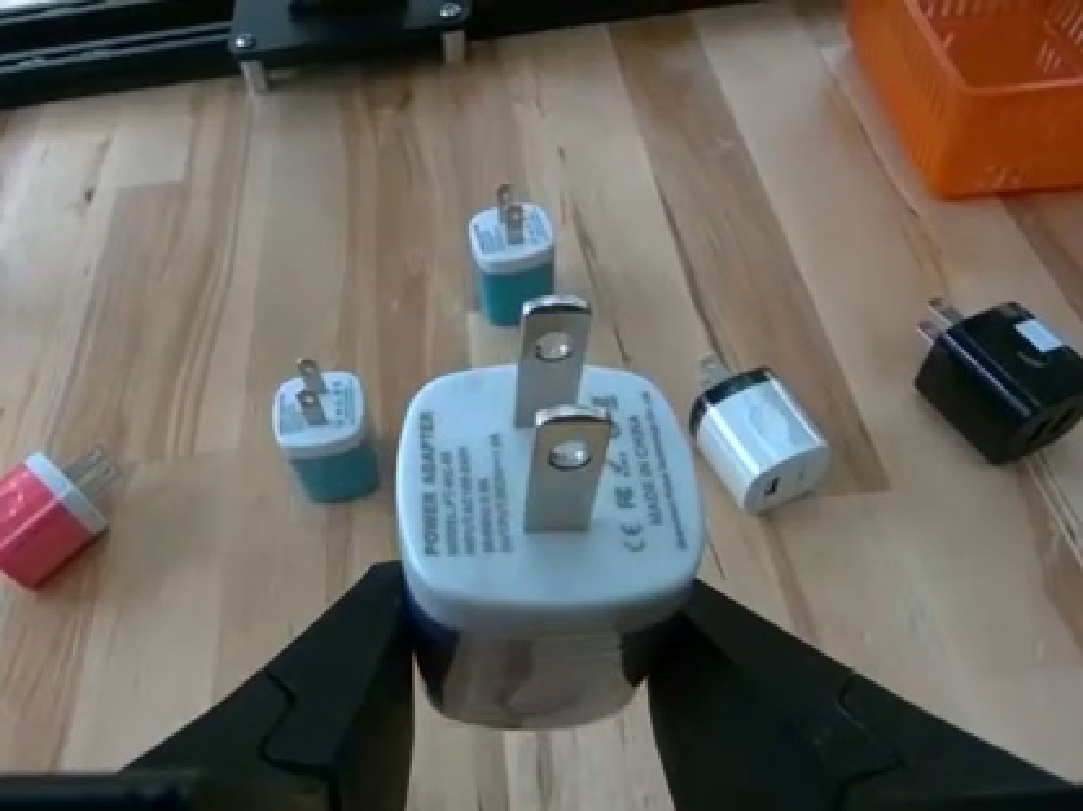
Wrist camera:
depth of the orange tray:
29.2 cm
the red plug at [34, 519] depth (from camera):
27.1 cm
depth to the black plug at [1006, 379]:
25.1 cm
